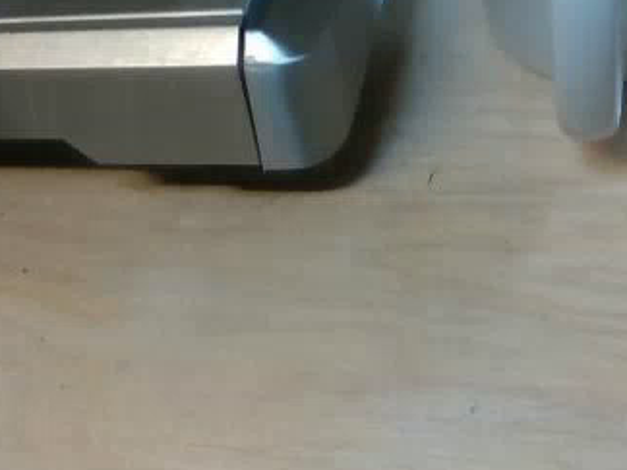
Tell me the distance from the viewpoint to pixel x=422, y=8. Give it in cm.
40.6 cm
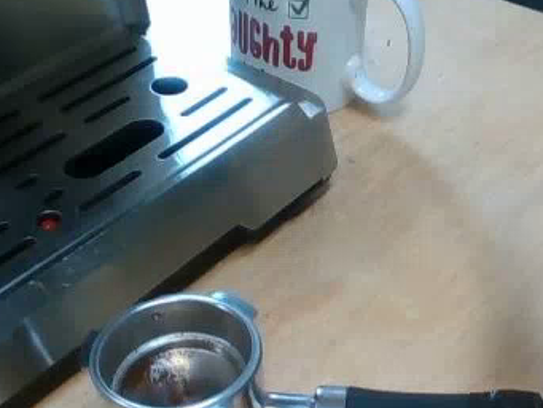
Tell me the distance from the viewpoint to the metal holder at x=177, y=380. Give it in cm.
34.9 cm
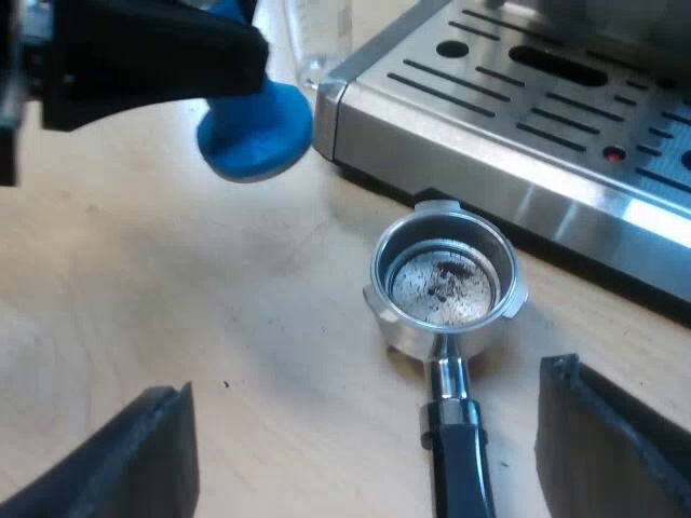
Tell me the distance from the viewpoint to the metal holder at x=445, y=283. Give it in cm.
28.4 cm
